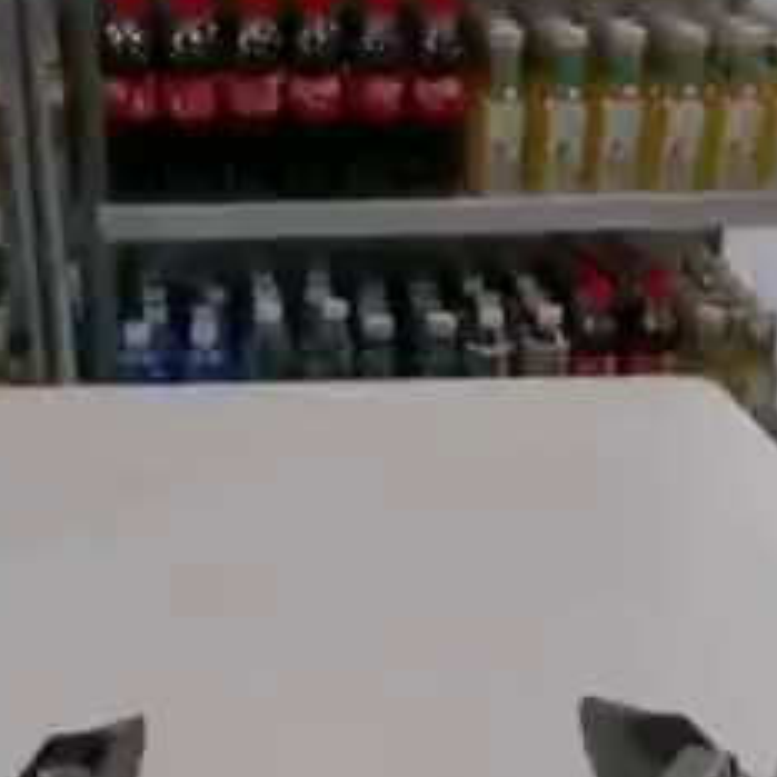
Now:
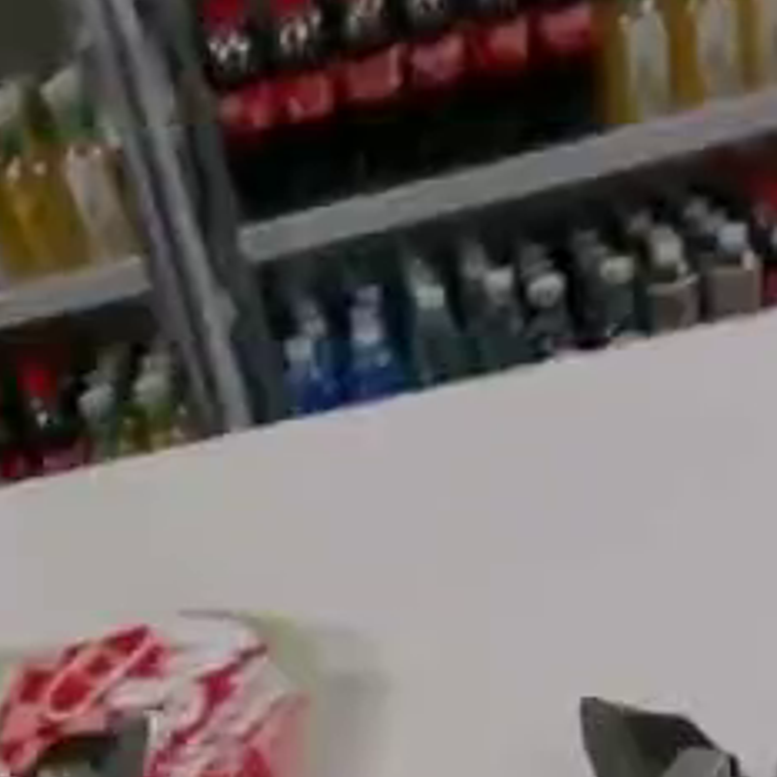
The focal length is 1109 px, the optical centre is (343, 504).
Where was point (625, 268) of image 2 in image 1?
[450, 323]
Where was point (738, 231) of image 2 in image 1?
[556, 313]
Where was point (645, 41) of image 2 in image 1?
[503, 124]
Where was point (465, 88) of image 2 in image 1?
[336, 126]
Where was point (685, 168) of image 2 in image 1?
[521, 246]
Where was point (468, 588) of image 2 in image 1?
[197, 550]
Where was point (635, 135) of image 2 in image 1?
[480, 206]
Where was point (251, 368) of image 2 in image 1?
[87, 342]
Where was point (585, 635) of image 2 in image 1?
[278, 601]
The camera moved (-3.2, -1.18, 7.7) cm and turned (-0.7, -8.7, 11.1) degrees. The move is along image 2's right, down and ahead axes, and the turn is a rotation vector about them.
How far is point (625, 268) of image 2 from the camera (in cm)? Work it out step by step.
Same point in image 1: (450, 323)
Lens distortion: small
Without the rotation = (450, 323) rotated by (0.7, 8.7, -11.1) degrees = (583, 270)
Parallax in x = 583 - 625 = -42 px
Pixels from centre = 583 - 343 = 240 px
Depth = (focal length * move right - pixels from centre * move ahead) / parallax = (1109 * (-3.2) - 240 * 7.7) / (-42) = (-3548.8 - 1848) / (-42) = -5396.8 / (-42) = 128.5 cm
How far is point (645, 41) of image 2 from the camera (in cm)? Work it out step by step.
Same point in image 1: (503, 124)
Lens distortion: small
Without the rotation = (503, 124) rotated by (0.7, 8.7, -11.1) degrees = (599, 56)
Parallax in x = 599 - 645 = -46 px
Pixels from centre = 599 - 343 = 256 px
Depth = (focal length * move right - pixels from centre * move ahead) / parallax = (1109 * (-3.2) - 256 * 7.7) / (-46) = (-3548.8 - 1971.2) / (-46) = -5520 / (-46) = 120.0 cm
